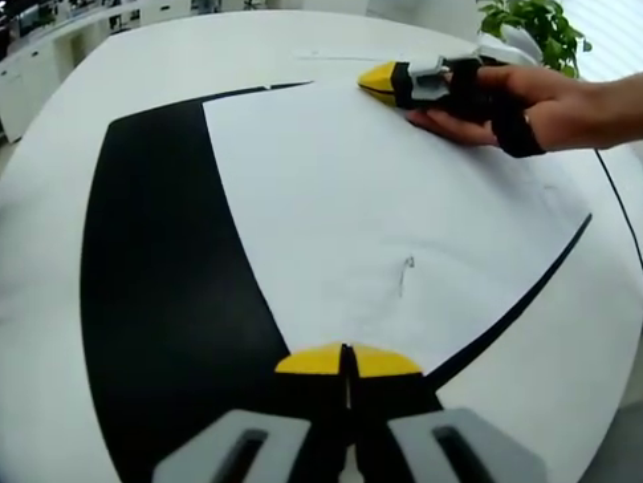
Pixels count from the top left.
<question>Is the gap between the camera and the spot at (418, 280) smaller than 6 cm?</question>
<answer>No</answer>
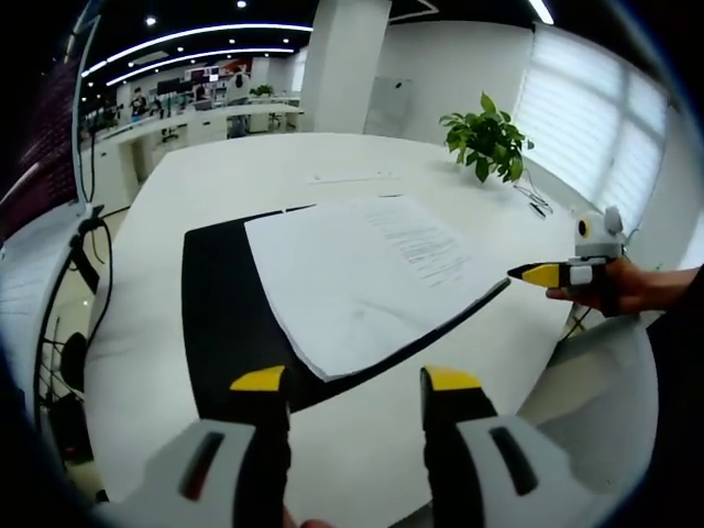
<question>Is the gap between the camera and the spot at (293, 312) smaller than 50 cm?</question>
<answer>Yes</answer>
